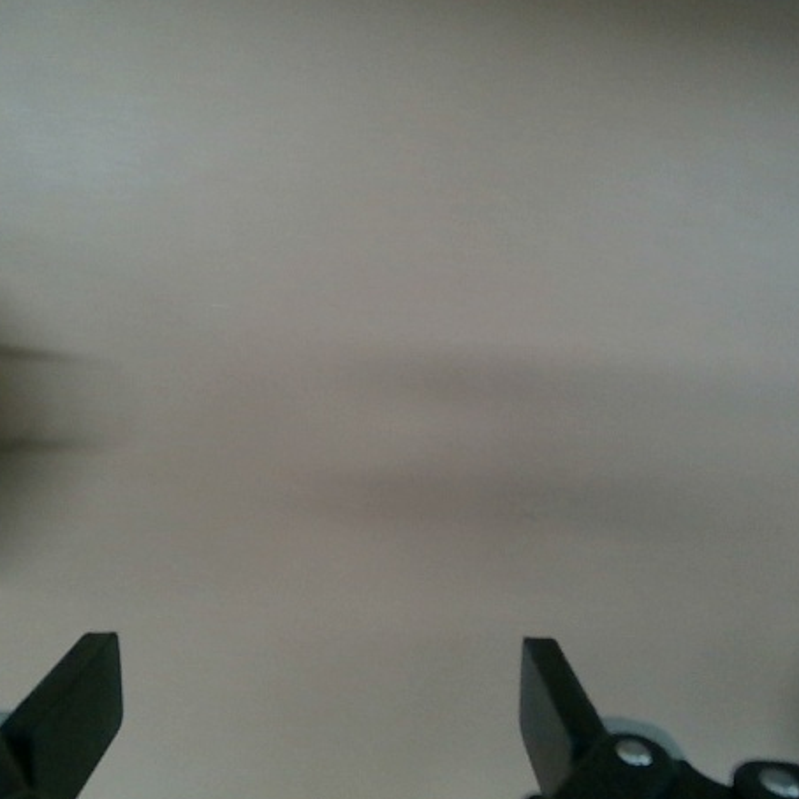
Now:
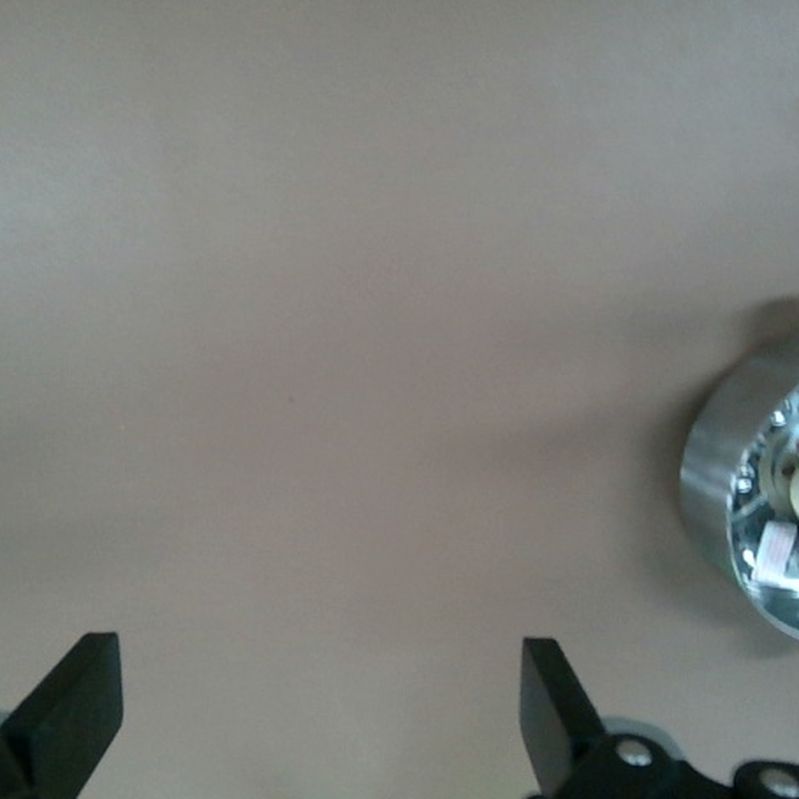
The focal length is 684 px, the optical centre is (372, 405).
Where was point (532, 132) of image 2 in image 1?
out of view
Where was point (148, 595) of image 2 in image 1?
[320, 676]
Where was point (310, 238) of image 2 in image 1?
[608, 367]
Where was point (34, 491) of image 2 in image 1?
[241, 546]
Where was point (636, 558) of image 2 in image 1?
[796, 736]
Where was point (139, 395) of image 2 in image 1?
[387, 476]
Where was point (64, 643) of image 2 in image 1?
[213, 705]
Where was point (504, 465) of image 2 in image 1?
[708, 623]
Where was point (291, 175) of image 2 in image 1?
[612, 303]
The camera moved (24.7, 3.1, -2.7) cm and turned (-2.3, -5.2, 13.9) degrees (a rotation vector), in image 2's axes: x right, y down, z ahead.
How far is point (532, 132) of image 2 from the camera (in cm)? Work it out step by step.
In image 1: out of view, so can't triangulate
Depth by eye ≈ 48.8 cm
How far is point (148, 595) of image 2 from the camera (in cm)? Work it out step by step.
In image 1: (320, 676)
Lens distortion: small
Without the rotation = (320, 676) rotated by (2.3, 5.2, -13.9) degrees = (444, 642)
Disparity in x = 444 − 148 = 296 px
Pixels from centre = 444 − 372 = 72 px
Depth = (focal length × move right − pixels from centre × move ahead) / disparity = (684 × 24.7 − 72 × (-2.7)) / 296 = (16894.8 − (-194.4)) / 296 = 17089.2 / 296 = 57.7 cm
